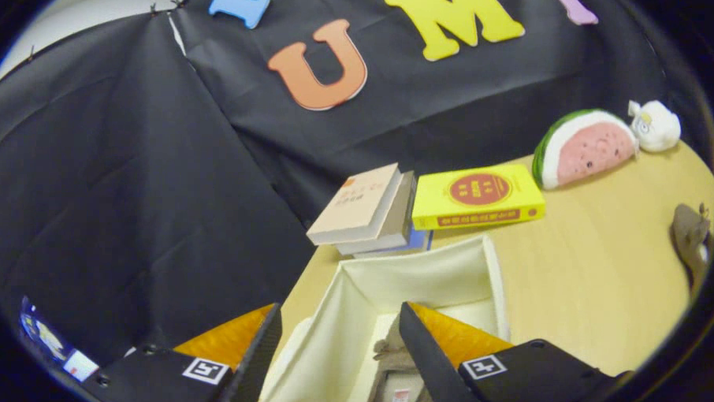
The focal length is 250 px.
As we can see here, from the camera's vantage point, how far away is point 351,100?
2.533 ft

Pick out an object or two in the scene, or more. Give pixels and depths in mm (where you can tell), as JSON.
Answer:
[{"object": "wooden table", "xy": [591, 293]}, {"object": "yellow book", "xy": [477, 196], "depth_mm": 492}, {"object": "small white plush", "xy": [656, 125]}, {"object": "cream fabric storage box", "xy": [419, 263], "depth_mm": 298}, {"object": "watermelon plush", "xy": [587, 147]}]

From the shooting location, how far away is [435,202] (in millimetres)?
529

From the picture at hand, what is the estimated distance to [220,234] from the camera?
805 mm

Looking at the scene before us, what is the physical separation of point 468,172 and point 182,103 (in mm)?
1005

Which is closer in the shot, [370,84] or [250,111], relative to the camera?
[370,84]

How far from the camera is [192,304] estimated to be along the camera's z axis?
0.67 m

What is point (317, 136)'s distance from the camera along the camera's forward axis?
87.5 centimetres

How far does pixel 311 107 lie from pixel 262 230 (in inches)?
22.07

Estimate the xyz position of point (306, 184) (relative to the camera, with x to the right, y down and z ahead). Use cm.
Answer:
(-20.5, -7.6, 103.0)

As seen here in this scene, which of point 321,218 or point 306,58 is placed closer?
point 321,218

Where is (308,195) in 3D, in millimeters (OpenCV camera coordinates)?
(-203, -28, 1055)

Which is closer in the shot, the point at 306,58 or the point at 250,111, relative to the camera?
the point at 306,58

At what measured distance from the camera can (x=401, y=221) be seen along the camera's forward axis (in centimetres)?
53.6

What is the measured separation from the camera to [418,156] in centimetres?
81.5

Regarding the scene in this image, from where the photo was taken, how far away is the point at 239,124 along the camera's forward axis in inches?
35.19

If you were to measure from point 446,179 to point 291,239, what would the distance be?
701mm

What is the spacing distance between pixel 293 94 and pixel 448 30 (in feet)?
1.92
